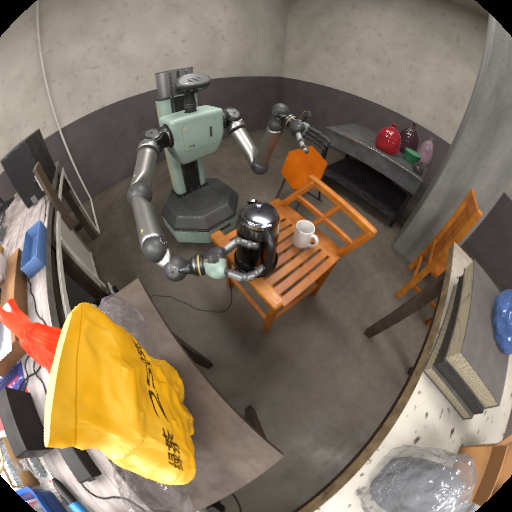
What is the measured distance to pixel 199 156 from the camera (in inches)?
38.69

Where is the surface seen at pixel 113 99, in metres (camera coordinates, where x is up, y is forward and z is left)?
(1.518, 1.200, 1.383)

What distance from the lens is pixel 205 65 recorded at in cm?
154.6

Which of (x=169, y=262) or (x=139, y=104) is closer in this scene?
(x=169, y=262)

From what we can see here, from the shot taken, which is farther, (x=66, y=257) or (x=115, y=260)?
(x=115, y=260)

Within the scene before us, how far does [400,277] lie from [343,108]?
2235 millimetres

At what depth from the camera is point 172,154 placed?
932mm

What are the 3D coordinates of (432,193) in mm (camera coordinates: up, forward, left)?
(418, 951, -1181)

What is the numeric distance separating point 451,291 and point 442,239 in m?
0.86

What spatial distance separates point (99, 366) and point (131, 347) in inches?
2.56

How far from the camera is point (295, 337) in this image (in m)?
1.03

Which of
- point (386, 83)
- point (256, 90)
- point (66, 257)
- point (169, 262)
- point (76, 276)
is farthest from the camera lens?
point (256, 90)

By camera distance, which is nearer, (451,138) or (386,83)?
(451,138)

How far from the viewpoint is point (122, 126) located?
147.3 cm

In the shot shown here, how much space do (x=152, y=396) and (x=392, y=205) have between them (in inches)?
84.35

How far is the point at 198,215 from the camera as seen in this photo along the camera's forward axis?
1.18 meters

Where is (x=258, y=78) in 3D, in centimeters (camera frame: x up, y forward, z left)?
(249.4, 208.7, -3.5)

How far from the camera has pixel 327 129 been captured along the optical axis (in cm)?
152.7

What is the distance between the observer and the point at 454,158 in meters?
0.70

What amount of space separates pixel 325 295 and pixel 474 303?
96.1cm

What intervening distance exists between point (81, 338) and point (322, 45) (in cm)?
331.6

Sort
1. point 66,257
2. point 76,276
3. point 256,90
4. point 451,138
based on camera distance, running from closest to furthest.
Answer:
point 66,257 → point 76,276 → point 451,138 → point 256,90

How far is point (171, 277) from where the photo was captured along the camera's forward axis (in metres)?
0.52
